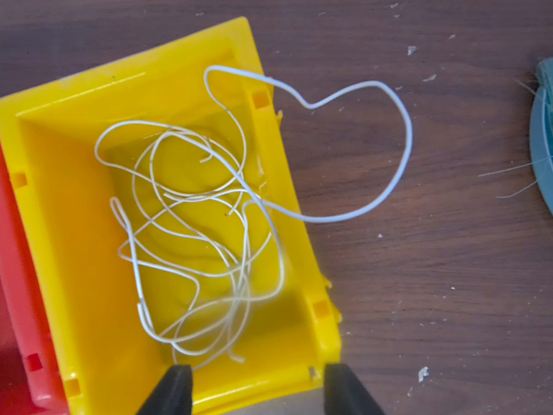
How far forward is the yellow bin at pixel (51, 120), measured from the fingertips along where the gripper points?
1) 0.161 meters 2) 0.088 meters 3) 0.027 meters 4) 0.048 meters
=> 2
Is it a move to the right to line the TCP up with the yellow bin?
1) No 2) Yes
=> 1
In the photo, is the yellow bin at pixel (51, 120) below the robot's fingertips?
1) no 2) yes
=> 1
